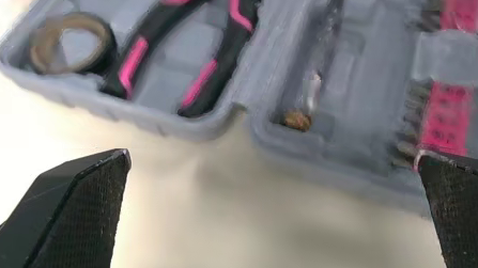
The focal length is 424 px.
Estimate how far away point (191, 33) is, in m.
0.211
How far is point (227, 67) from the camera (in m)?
0.193
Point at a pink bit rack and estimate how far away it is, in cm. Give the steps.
Location: (446, 121)
Opposite edges: (424, 115), (469, 122)
Span in the image = sqrt((469 - 424)**2 + (122 - 115)**2) = 46 px
True span ~ 1.8 cm
Depth = focal length * true span / span in the image = 424 * 1.8 / 46 = 16.6 cm
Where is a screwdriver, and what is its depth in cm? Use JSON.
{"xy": [334, 15], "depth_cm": 21.1}
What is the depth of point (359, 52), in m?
0.200
